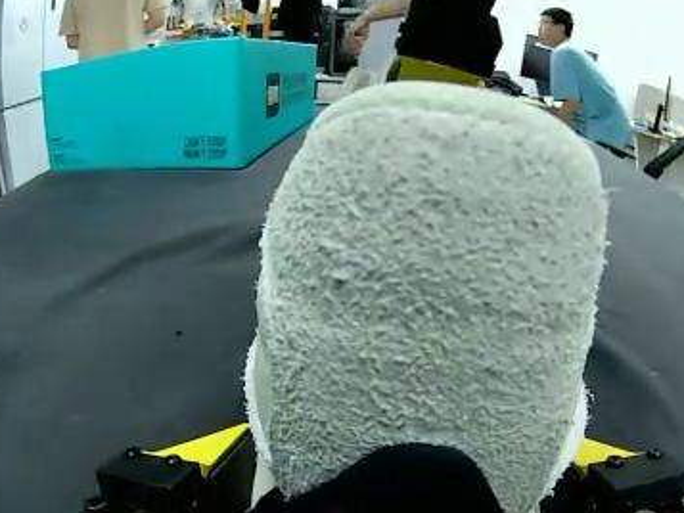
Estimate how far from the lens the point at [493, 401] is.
6cm.
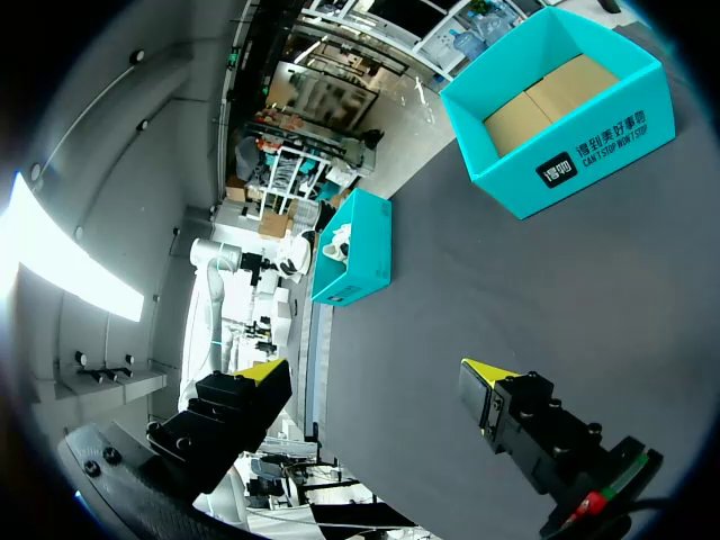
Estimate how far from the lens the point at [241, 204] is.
465cm.
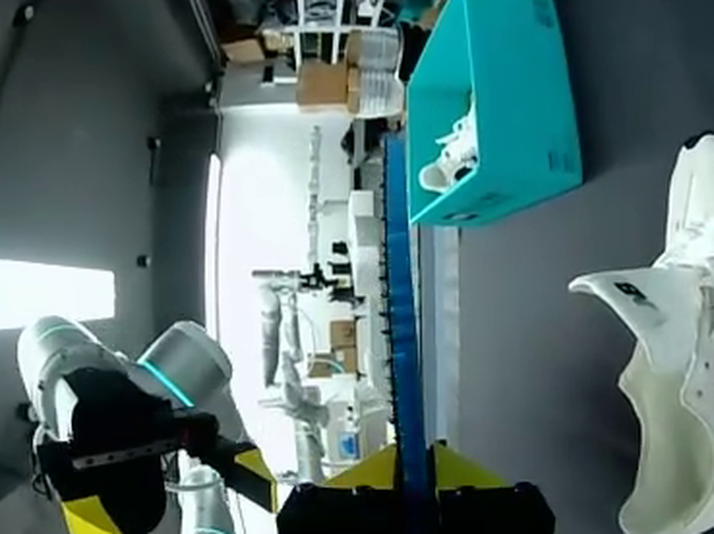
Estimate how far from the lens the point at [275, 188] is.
487cm.
